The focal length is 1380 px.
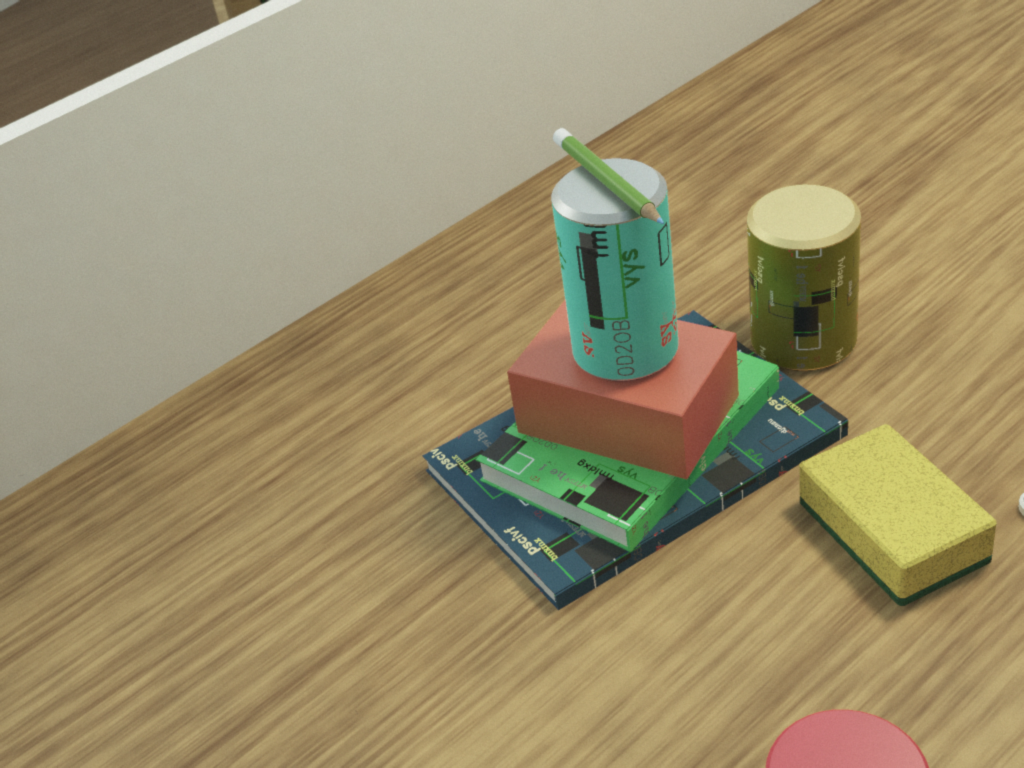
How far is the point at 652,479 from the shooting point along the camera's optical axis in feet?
2.786

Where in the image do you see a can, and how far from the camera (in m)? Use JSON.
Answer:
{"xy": [616, 273], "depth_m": 0.784}

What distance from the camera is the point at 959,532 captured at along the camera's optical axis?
781mm

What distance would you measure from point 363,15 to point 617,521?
17.00 inches

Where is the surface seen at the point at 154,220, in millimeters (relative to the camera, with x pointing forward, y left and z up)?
(960, 249, 114)

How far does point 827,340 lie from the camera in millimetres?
937

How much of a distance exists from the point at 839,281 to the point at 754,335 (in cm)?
8.1

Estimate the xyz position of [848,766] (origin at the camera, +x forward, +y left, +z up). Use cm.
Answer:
(60.8, -14.8, -16.9)

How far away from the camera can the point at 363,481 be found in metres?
0.933

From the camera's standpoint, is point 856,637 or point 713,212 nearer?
point 856,637

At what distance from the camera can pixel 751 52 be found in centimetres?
131.8

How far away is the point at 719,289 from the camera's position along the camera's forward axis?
104.2 centimetres

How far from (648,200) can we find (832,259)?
0.197 metres

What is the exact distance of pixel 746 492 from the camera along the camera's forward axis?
87.1 centimetres

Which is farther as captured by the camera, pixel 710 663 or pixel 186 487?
pixel 186 487

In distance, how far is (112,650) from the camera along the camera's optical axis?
84.8 centimetres

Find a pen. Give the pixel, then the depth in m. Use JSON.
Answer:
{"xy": [607, 175], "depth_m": 0.776}

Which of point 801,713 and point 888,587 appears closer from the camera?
point 801,713

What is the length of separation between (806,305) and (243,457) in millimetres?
401
